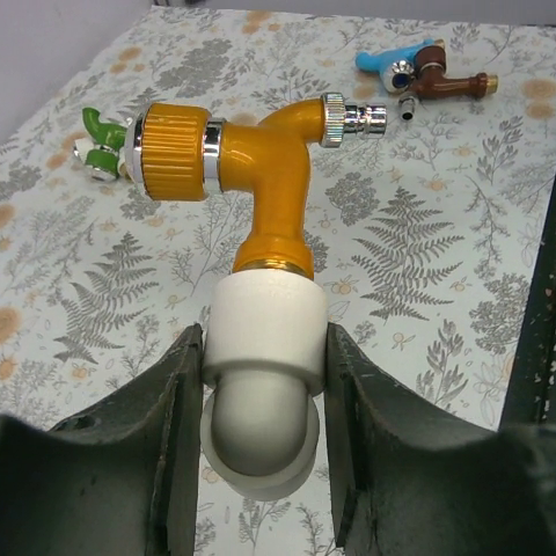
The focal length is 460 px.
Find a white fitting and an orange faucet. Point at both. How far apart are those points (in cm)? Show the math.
White fitting: pixel (265, 336), depth ≈ 12.2 cm
Orange faucet: pixel (187, 155), depth ≈ 16.9 cm
Difference across the image ≈ 6.9 cm
Depth difference = 16.9 - 12.2 = 4.7 cm
Straight-line distance = sqrt(difference across the image^2 + depth difference^2) = sqrt(6.9^2 + 4.7^2) = 8.3 cm
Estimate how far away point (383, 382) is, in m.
0.096
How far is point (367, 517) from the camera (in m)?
0.074
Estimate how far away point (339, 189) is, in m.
0.486
